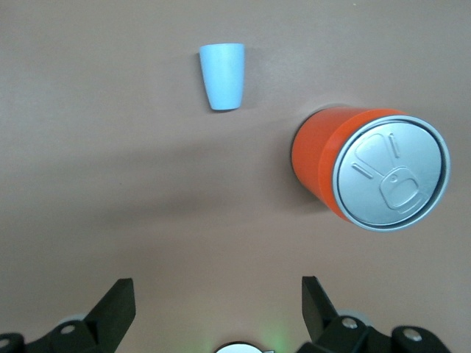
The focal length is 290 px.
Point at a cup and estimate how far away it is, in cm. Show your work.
Location: (221, 59)
Edge pixels: (221, 43), (221, 109)
Apparent span = 109 − 43 = 66 px
True span ≈ 11.0 cm
Depth = focal length × true span / apparent span = 290 × 11.0 / 66 = 48.3 cm
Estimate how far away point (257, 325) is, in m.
0.678
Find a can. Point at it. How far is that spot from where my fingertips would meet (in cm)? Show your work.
Where the fingertips would meet: pixel (218, 281), depth ≈ 16.4 cm
Can: pixel (375, 165), depth ≈ 38.3 cm
Ahead = object depth − fingertip depth = 38.3 − 16.4 = 21.9 cm
Right of the fingertips ≈ 19.8 cm
Down from the fingertips ≈ -7.7 cm
Total distance = √(ahead² + right² + down²) = √(21.9² + 19.8² + (-7.7)²) = 30.5 cm
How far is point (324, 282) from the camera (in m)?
0.657
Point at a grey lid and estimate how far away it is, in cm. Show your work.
Location: (391, 169)
Edge pixels: (347, 217), (434, 130)
Apparent span = √((434 − 347)² + (217 − 130)²) = 123 px
True span ≈ 16.3 cm
Depth = focal length × true span / apparent span = 290 × 16.3 / 123 = 38.4 cm
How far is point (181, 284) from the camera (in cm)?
64.0
